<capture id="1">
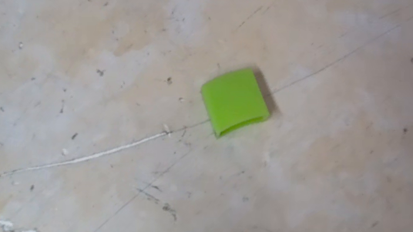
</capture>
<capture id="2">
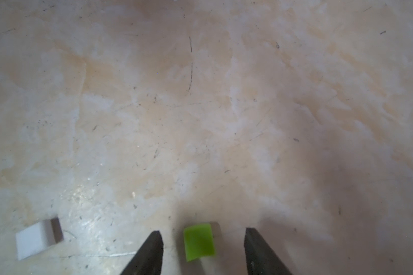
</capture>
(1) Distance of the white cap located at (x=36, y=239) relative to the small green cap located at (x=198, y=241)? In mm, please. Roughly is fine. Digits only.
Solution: 100
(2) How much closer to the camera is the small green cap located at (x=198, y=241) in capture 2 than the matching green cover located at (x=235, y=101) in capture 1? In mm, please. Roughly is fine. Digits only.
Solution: 25
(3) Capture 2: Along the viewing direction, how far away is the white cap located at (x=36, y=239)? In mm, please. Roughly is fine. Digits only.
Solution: 105
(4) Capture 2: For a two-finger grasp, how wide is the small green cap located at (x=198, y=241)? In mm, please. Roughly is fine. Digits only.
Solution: 19
